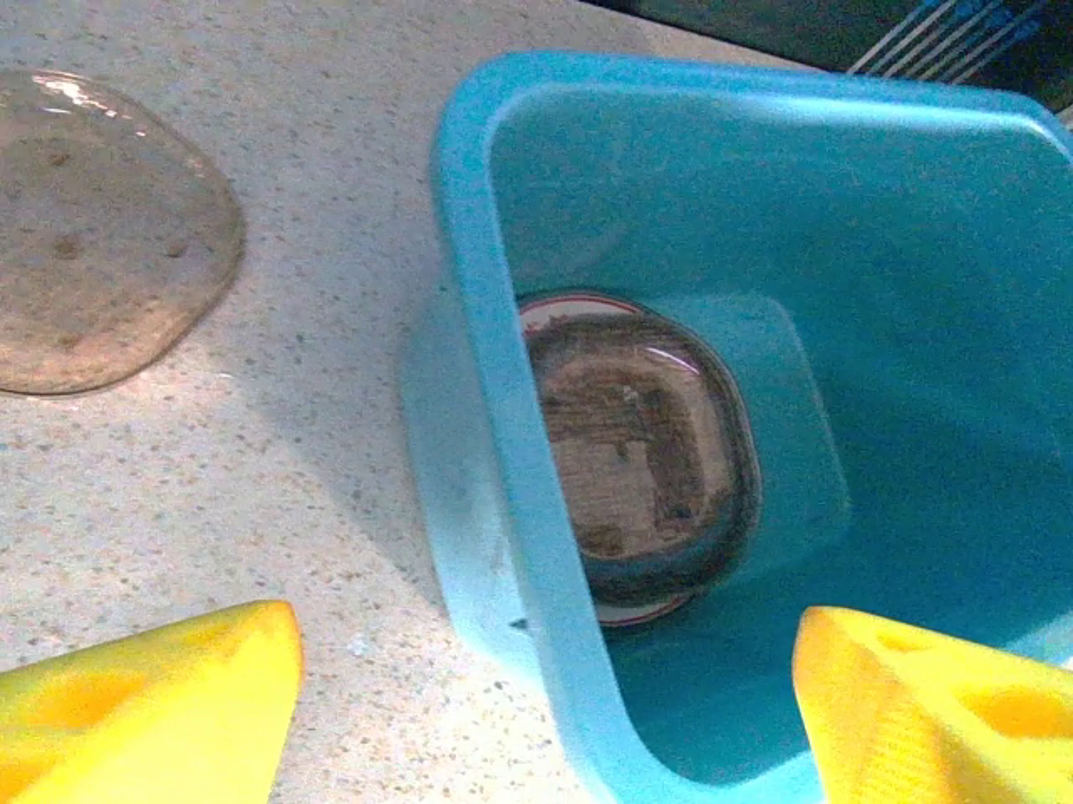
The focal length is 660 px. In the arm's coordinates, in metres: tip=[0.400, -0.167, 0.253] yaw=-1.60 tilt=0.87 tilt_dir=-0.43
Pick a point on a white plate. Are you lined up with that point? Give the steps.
White plate: pixel (626, 615)
Going straight down, the gripper lands at: (332, 615)
Error right in the picture ~ 0.132 m
Error up in the picture ~ 0.001 m
Picture right, in the arm's axes = (cos(yaw), sin(yaw)) = (cos(-1.60), sin(-1.60)) = (-0.029, -1.000)
Picture up, in the arm's axes = (-sin(yaw), cos(yaw)) = (1.000, -0.029)
Move = error right * picture right + error up * picture up = 0.132 * (-0.029, -1.000) + 0.001 * (1.000, -0.029) = (-0.003, -0.132) m
New position = tip + move = (0.400, -0.167) + (-0.003, -0.132) = (0.397, -0.299) m
Length of the move = sqrt((-0.003)**2 + (-0.132)**2) = 0.132 m
Lined up (within 0.02 m)? 0.132 >= 0.02, so no
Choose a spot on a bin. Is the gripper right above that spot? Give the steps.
Bin: pixel (503, 503)
Going straight down, the gripper lands at: (332, 615)
Error right in the picture ~ 0.016 m
Error up in the picture ~ 0.029 m
Picture right, in the arm's axes = (cos(yaw), sin(yaw)) = (cos(-1.60), sin(-1.60)) = (-0.029, -1.000)
Picture up, in the arm's axes = (-sin(yaw), cos(yaw)) = (1.000, -0.029)
Move = error right * picture right + error up * picture up = 0.016 * (-0.029, -1.000) + 0.029 * (1.000, -0.029) = (0.029, -0.017) m
New position = tip + move = (0.400, -0.167) + (0.029, -0.017) = (0.429, -0.184) m
Length of the move = sqrt(0.029**2 + (-0.017)**2) = 0.034 m
Lined up (within 0.02 m)? 0.034 >= 0.02, so no
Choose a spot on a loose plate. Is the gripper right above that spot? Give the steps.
Loose plate: pixel (101, 233)
Going straight down, the gripper lands at: (332, 615)
Error right in the picture ~ -0.122 m
Error up in the picture ~ 0.171 m
Picture right, in the arm's axes = (cos(yaw), sin(yaw)) = (cos(-1.60), sin(-1.60)) = (-0.029, -1.000)
Picture up, in the arm's axes = (-sin(yaw), cos(yaw)) = (1.000, -0.029)
Move = error right * picture right + error up * picture up = -0.122 * (-0.029, -1.000) + 0.171 * (1.000, -0.029) = (0.175, 0.117) m
New position = tip + move = (0.400, -0.167) + (0.175, 0.117) = (0.575, -0.050) m
Length of the move = sqrt(0.175**2 + 0.117**2) = 0.211 m
Lined up (within 0.02 m)? 0.211 >= 0.02, so no
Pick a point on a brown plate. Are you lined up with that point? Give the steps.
Brown plate: pixel (644, 454)
Going straight down, the gripper lands at: (332, 615)
Error right in the picture ~ 0.146 m
Error up in the picture ~ 0.081 m
Picture right, in the arm's axes = (cos(yaw), sin(yaw)) = (cos(-1.60), sin(-1.60)) = (-0.029, -1.000)
Picture up, in the arm's axes = (-sin(yaw), cos(yaw)) = (1.000, -0.029)
Move = error right * picture right + error up * picture up = 0.146 * (-0.029, -1.000) + 0.081 * (1.000, -0.029) = (0.077, -0.148) m
New position = tip + move = (0.400, -0.167) + (0.077, -0.148) = (0.477, -0.315) m
Length of the move = sqrt(0.077**2 + (-0.148)**2) = 0.167 m
Lined up (within 0.02 m)? 0.167 >= 0.02, so no
